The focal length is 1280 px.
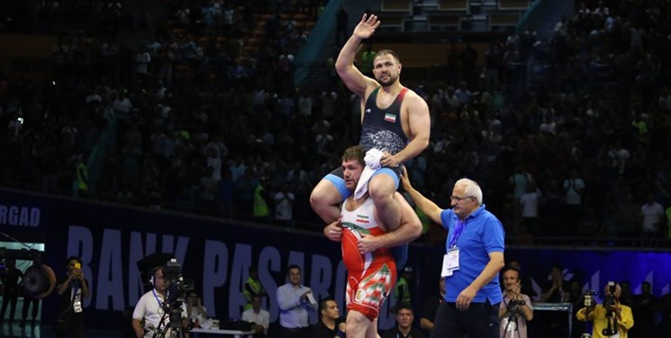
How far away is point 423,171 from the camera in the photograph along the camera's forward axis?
2166 centimetres

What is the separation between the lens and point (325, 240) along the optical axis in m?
20.9

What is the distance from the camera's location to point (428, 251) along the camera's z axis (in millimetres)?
20484

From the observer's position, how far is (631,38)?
2511cm

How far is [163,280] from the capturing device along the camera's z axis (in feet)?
43.0

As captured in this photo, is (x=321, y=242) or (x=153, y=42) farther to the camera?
(x=153, y=42)

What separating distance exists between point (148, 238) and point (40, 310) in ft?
6.45

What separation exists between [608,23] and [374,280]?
57.9 ft

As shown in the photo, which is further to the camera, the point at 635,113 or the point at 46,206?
the point at 635,113

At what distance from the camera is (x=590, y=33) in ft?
83.7

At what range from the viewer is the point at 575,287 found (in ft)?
62.3

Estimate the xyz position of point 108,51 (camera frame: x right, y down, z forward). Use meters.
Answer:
(-4.53, -2.34, 25.52)

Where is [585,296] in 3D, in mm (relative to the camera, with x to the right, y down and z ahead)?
(2773, 1416, 14164)

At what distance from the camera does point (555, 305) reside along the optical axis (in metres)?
15.9

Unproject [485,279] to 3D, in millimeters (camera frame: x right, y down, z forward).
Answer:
(1082, 797, 9203)

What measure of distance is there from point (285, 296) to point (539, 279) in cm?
485

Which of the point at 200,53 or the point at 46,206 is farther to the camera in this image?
the point at 200,53

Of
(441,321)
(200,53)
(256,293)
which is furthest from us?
(200,53)

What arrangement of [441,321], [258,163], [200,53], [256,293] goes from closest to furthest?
[441,321] → [256,293] → [258,163] → [200,53]

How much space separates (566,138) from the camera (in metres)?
22.2

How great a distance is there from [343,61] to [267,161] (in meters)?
12.7

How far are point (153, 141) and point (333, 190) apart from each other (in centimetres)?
1303

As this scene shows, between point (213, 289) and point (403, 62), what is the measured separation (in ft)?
30.9
